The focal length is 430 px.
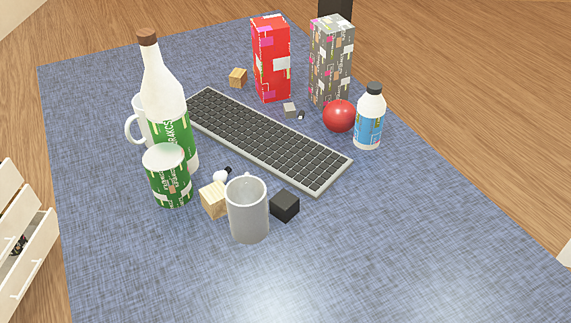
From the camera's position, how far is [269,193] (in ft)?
2.74

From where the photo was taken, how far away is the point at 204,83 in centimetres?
111.1

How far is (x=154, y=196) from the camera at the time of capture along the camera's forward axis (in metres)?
0.81

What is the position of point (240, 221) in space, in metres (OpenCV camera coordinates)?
(-0.075, 0.099, 0.707)

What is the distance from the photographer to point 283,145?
90.8 cm

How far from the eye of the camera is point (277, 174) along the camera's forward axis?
0.85 meters

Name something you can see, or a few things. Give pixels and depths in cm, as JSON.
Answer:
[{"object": "can", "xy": [168, 175], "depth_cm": 74.6}, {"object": "block", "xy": [289, 110], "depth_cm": 98.6}, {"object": "bulb", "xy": [222, 174], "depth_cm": 83.9}, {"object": "bottle", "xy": [370, 117], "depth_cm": 85.7}]

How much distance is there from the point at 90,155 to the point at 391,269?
2.169ft

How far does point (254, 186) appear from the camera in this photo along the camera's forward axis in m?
0.74

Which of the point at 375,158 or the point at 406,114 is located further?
the point at 406,114

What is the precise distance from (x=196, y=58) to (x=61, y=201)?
55.3 centimetres

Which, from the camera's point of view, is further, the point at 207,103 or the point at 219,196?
the point at 207,103

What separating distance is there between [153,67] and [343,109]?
400 millimetres

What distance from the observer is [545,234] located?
6.148 ft

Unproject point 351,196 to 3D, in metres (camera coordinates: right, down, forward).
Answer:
(0.127, 0.067, 0.826)

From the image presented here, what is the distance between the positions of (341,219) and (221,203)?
0.22 m

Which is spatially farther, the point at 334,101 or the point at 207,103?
the point at 207,103

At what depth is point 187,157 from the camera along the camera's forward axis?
2.762 feet
